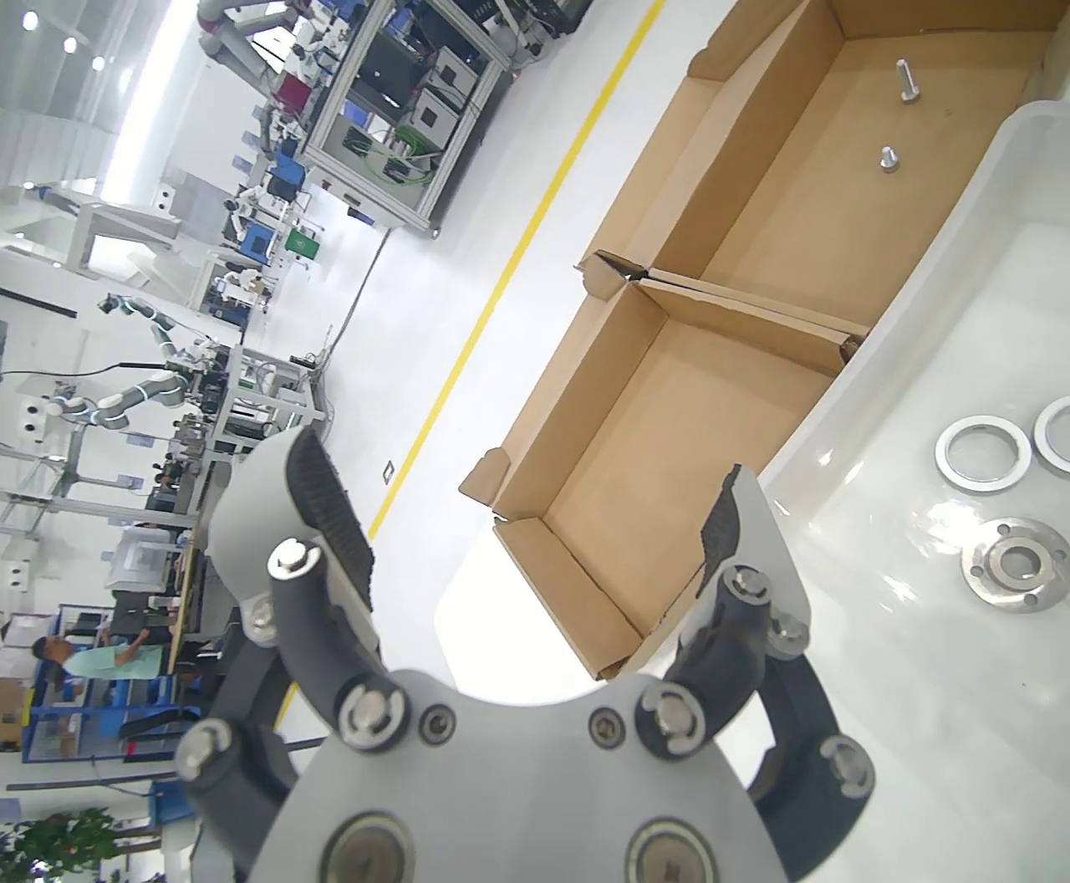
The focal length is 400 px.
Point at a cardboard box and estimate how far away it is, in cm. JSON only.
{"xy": [666, 385], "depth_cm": 42.6}
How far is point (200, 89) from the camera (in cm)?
444.3
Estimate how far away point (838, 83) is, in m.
0.356
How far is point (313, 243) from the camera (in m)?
5.439
